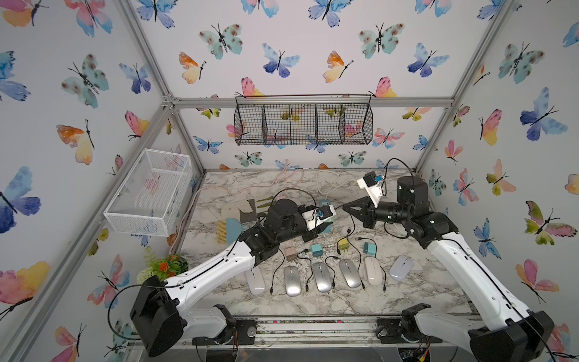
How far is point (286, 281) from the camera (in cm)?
85.5
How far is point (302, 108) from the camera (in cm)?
95.6
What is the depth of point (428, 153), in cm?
115.4
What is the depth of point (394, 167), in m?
1.276
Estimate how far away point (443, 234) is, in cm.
49.9
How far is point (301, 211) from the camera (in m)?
0.659
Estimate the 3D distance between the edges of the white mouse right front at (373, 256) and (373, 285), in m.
0.108
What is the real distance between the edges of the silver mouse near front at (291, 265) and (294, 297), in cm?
11.2
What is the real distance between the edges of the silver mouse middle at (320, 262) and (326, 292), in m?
0.110
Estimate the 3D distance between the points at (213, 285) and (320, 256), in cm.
52.4
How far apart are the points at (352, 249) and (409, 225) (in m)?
0.438
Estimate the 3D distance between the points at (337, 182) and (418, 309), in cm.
66.4
